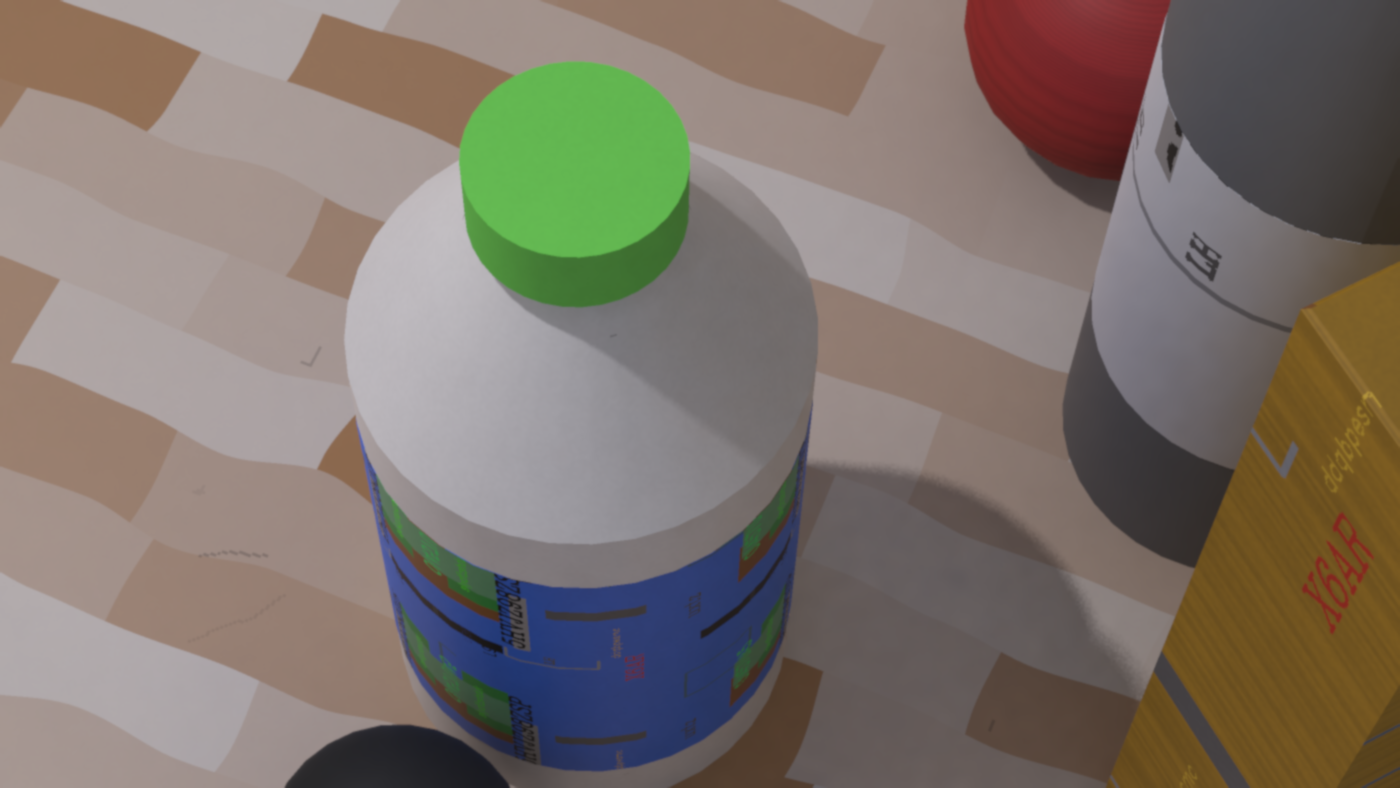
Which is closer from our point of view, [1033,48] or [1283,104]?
[1283,104]

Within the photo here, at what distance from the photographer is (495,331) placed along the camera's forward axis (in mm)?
388

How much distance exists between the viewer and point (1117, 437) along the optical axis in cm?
49.6

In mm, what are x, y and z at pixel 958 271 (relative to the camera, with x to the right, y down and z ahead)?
(48, -23, 543)

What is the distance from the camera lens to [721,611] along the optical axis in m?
0.439

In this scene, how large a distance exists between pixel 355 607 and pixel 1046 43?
15.8 centimetres

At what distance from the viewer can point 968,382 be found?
532 millimetres

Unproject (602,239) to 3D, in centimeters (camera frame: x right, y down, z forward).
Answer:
(-1.2, -2.0, 36.9)

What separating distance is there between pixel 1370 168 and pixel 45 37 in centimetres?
27.9

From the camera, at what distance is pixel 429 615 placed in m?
0.447

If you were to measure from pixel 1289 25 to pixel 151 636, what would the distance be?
0.230m

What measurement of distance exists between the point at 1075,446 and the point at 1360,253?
0.112m

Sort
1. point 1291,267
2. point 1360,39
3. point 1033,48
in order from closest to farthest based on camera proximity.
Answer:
point 1360,39
point 1291,267
point 1033,48

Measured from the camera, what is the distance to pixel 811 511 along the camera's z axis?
0.519 metres

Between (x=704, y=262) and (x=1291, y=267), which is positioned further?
(x=1291, y=267)

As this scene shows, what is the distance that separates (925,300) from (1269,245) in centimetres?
12.6

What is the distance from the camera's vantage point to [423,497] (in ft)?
1.329

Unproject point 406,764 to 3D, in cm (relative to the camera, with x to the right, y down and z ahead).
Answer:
(-4.6, 5.8, 45.2)

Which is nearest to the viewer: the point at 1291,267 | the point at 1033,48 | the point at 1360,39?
the point at 1360,39

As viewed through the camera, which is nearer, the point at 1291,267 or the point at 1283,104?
the point at 1283,104

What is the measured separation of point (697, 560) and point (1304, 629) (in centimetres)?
8.8

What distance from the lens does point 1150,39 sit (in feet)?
1.664

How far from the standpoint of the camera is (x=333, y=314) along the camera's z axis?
0.536m
